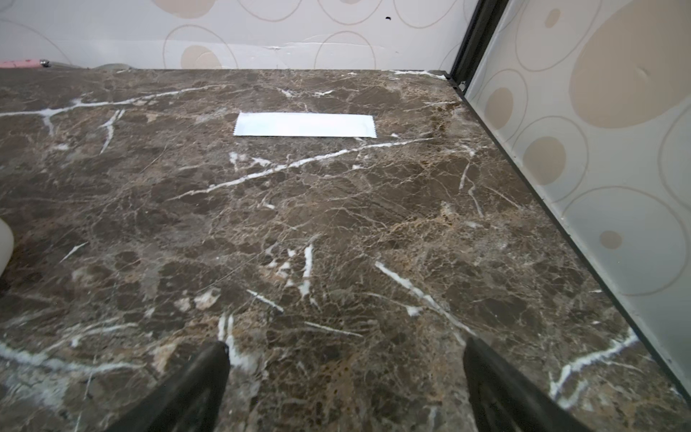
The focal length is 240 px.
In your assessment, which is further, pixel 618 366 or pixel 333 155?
pixel 333 155

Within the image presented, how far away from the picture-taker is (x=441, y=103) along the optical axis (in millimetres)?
333

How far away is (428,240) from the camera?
20.7cm

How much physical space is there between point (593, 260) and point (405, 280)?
0.235m

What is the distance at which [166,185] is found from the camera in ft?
0.718

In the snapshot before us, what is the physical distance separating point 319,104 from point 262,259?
20.8 cm

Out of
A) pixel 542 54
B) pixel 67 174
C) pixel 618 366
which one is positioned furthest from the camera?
pixel 542 54

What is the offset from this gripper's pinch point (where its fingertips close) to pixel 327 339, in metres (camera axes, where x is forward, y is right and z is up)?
(0.063, -0.011, -0.026)

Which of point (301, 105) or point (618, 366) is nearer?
point (618, 366)

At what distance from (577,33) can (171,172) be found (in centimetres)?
45.0

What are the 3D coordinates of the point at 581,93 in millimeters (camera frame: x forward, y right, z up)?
(267, 263, 125)

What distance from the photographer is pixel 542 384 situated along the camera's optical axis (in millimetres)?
153

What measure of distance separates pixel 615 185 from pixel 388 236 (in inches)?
9.48

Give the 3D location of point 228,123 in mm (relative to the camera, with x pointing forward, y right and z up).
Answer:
(275, -132, 97)

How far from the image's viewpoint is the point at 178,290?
16.8 centimetres

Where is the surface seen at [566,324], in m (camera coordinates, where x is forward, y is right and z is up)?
(0.175, 0.161, -0.074)

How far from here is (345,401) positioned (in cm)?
14.1

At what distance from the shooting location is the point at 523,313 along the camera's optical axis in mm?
177

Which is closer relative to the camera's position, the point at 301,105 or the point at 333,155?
the point at 333,155

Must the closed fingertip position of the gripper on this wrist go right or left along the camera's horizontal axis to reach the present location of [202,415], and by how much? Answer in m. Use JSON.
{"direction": "left", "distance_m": 0.048}

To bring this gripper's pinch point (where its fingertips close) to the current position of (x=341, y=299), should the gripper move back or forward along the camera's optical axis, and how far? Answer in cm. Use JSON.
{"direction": "forward", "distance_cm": 7.8}

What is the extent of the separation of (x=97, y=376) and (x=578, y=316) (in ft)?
1.044

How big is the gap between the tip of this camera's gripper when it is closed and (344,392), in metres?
0.067

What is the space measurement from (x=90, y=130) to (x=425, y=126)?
14.51 inches

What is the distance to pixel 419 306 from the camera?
175 mm

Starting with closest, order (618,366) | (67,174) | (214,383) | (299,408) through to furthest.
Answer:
(214,383) → (299,408) → (618,366) → (67,174)

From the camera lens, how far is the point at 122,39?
1.101 feet
